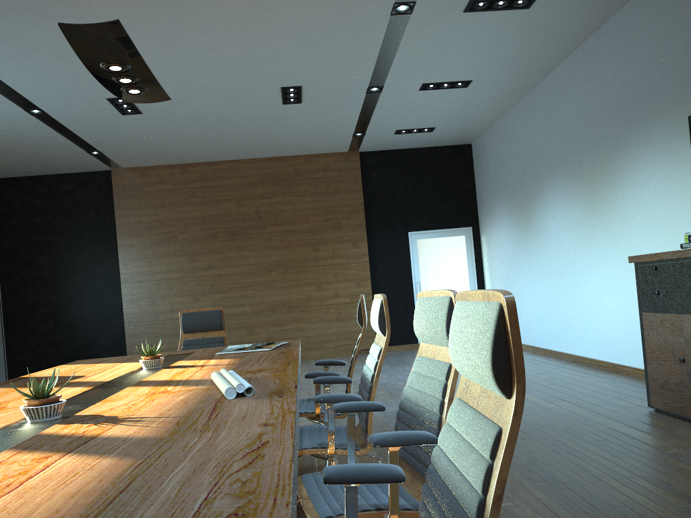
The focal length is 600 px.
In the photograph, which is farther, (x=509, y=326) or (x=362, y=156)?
(x=362, y=156)

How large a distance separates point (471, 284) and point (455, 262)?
0.49m

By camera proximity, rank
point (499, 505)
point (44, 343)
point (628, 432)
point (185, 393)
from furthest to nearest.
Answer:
point (44, 343) → point (628, 432) → point (185, 393) → point (499, 505)

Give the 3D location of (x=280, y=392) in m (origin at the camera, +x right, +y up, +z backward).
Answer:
(-0.24, -0.39, -2.22)

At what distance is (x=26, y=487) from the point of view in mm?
1244

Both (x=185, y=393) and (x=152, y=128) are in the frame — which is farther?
(x=152, y=128)

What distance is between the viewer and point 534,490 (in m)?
3.19

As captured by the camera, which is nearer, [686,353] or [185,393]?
[185,393]

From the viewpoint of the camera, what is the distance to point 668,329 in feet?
14.5

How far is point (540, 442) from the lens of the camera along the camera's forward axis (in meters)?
4.10

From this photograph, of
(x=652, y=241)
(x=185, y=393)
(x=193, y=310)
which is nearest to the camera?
(x=185, y=393)

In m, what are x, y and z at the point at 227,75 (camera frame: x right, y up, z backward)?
(-1.33, 2.39, -6.74)

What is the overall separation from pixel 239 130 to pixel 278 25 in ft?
11.4

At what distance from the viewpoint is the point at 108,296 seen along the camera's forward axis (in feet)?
34.9

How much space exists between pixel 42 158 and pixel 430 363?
9213 millimetres

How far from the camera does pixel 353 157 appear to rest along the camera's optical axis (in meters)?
10.9

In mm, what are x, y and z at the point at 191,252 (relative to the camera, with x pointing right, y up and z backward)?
(-2749, 607, -10657)

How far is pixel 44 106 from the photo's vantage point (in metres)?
7.20

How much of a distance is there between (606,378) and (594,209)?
193 centimetres

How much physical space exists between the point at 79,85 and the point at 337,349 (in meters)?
6.05

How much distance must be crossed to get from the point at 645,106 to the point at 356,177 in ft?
19.2

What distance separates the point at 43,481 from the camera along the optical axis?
4.19 feet

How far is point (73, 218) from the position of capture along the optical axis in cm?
1062
